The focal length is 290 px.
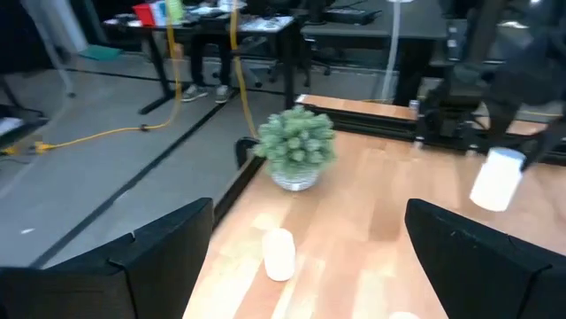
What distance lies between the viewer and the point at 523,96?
31.9 cm

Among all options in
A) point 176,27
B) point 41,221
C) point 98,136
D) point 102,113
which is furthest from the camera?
point 102,113

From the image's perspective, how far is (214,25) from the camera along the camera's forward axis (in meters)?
2.10

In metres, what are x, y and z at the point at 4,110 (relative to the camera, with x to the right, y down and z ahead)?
(-2.670, -0.499, 2.699)

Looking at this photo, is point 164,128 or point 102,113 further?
point 102,113

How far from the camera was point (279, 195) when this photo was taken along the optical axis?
0.55 meters

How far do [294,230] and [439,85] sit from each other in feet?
1.49

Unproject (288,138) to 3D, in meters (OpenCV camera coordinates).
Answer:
(0.006, -0.041, 0.483)

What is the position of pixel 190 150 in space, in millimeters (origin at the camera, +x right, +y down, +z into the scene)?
(-781, -104, 2358)

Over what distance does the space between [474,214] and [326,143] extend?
11.05 inches

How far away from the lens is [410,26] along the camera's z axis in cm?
93.1

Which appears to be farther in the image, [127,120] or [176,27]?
[127,120]

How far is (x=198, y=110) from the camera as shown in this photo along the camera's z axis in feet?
9.71

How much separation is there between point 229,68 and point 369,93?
1.49 m

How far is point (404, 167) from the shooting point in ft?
1.96

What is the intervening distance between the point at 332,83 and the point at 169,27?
176.2 centimetres

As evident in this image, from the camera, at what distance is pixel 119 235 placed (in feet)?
5.47

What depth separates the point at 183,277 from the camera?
0.07 metres

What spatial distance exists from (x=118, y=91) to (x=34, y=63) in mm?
1184

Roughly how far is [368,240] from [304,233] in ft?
0.34

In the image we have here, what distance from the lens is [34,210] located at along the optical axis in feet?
6.17

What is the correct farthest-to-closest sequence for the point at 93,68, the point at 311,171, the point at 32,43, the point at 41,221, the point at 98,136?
the point at 93,68
the point at 32,43
the point at 98,136
the point at 41,221
the point at 311,171

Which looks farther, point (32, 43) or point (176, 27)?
point (32, 43)
